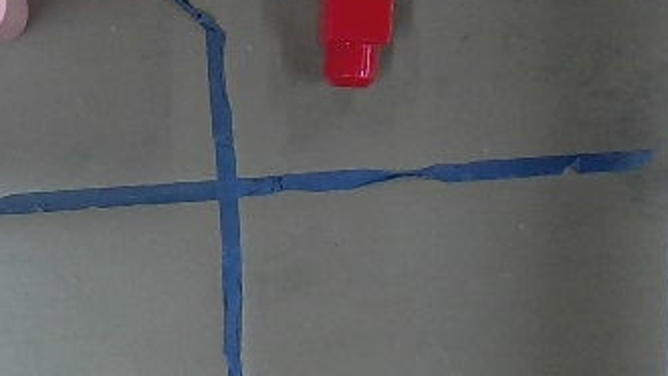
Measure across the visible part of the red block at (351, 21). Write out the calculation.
Real size ≈ 3.3 cm
Edges: (321, 19), (392, 24)
Apparent size = √((392 − 321)² + (24 − 19)²) = 71 px
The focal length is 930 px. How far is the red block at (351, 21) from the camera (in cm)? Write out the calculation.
Distance = focal length × real size / apparent size = 930 × 3.3 / 71 = 43.2 cm
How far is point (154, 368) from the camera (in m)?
0.497
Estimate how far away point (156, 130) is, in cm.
47.3
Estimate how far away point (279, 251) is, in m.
0.487
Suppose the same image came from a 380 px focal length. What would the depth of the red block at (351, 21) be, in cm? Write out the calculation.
Distance = focal length × real size / apparent size = 380 × 3.3 / 71 = 17.7 cm
